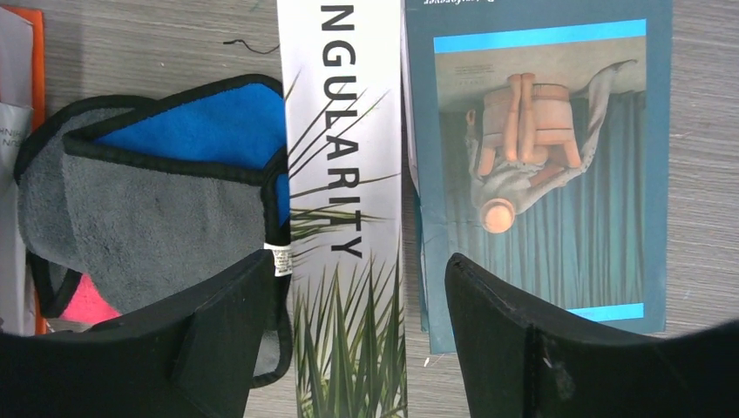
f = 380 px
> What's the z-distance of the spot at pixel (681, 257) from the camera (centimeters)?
30.9
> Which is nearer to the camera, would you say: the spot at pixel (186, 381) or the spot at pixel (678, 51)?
spot at pixel (186, 381)
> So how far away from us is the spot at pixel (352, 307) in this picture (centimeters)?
12.7
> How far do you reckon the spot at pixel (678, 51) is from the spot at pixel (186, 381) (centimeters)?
38.2
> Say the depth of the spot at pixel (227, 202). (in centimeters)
24.4
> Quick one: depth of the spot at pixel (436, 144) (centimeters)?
25.5
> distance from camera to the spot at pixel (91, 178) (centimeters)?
22.3
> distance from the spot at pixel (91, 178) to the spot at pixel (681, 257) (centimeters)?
43.9
